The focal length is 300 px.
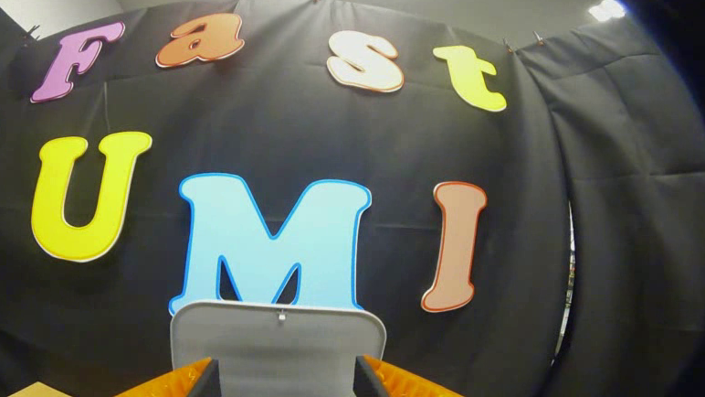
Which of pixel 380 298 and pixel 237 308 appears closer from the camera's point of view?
pixel 237 308

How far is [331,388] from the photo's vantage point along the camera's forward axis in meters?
0.22

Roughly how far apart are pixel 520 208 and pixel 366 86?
1.543 feet

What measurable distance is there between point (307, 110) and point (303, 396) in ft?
1.72

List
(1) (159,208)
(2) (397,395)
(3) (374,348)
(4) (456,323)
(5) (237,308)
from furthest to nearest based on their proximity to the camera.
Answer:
(4) (456,323) → (1) (159,208) → (3) (374,348) → (5) (237,308) → (2) (397,395)

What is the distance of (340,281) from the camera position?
18.28 inches

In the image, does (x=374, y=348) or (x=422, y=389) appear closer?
(x=422, y=389)

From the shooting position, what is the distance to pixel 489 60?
72.1 centimetres

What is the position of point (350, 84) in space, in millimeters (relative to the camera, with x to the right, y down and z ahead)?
(7, -275, 578)

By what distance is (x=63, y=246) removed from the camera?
342mm

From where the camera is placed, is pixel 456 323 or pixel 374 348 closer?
pixel 374 348

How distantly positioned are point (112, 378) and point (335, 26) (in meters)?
1.07

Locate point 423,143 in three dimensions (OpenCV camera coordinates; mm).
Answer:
(149, -130, 580)

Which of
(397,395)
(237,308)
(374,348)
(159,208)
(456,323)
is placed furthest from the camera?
(456,323)

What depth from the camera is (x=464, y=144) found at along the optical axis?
24.04 inches

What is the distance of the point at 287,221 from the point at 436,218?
11.28 inches

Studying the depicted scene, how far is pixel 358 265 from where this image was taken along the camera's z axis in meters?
0.49

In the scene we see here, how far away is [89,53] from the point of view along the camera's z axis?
44.0cm

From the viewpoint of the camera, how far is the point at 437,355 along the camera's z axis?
1.731 feet

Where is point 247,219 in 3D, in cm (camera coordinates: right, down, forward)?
(-16.9, 3.8, 44.8)

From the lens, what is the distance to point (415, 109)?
0.60 m

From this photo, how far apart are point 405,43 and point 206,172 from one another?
613mm

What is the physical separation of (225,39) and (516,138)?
757 millimetres
